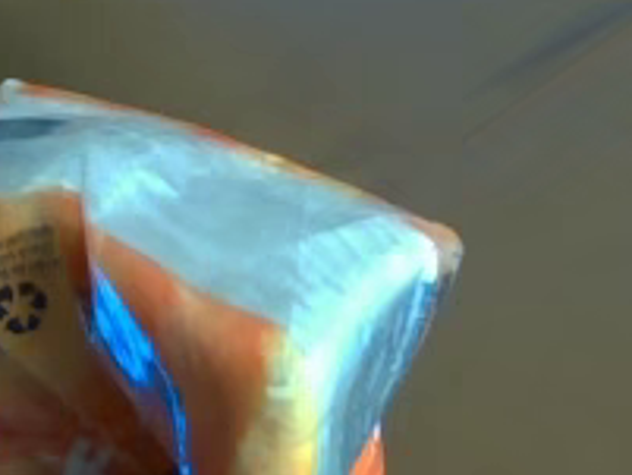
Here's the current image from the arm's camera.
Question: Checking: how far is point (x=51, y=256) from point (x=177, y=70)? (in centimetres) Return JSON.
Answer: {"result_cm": 13.5}

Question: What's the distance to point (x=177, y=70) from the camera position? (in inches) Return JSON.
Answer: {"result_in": 8.8}

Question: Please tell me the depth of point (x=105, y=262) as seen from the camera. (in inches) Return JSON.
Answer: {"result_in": 3.6}

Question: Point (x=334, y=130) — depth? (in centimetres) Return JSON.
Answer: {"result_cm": 22.2}

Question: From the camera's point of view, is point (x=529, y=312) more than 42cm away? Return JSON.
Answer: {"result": false}

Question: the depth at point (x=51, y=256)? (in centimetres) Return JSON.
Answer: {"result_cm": 9.4}

